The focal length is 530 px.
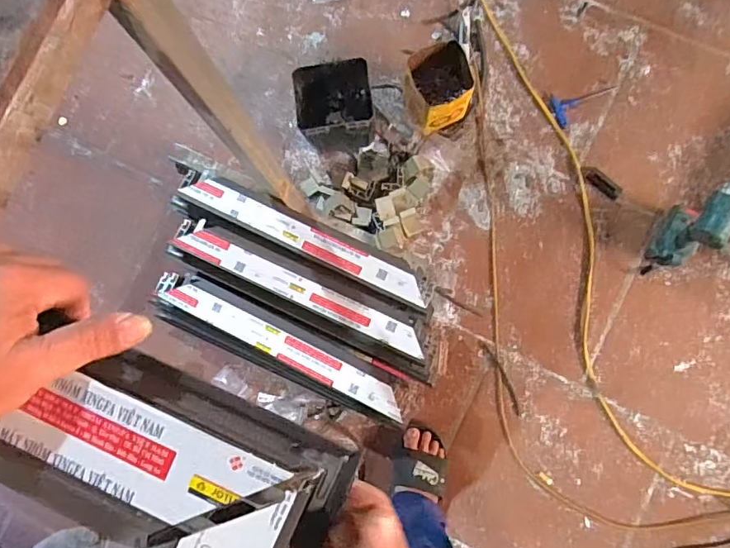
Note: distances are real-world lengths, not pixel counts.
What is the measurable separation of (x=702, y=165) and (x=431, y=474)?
2.862 ft

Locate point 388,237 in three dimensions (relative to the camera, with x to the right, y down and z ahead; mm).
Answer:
(50, -78, 1138)

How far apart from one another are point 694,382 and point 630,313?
181mm

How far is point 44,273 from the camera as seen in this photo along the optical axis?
30.7cm

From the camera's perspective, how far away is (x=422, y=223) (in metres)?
1.176

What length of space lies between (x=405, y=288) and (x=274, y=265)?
0.248 m

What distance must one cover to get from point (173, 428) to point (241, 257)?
2.405 feet

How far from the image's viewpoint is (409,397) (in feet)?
3.749

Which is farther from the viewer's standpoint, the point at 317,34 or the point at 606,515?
the point at 317,34

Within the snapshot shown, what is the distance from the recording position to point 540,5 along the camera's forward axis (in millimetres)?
1210

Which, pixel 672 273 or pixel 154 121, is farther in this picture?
pixel 154 121

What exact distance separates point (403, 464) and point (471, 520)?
18.4 cm

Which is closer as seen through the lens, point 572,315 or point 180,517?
point 180,517

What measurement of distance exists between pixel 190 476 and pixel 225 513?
0.027 metres

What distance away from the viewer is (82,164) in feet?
4.211

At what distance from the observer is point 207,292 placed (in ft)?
3.407

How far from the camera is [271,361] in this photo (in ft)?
3.404

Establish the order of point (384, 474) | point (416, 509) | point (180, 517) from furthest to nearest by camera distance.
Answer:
point (384, 474) → point (416, 509) → point (180, 517)

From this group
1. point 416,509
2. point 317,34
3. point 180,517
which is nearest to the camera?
point 180,517

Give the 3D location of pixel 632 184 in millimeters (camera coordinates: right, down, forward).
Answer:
(580, -193, 1155)

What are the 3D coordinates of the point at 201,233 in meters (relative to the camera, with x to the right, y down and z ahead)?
(-0.313, -0.077, 1.009)

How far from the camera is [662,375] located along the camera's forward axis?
1106 mm

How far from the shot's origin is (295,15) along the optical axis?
4.171 ft
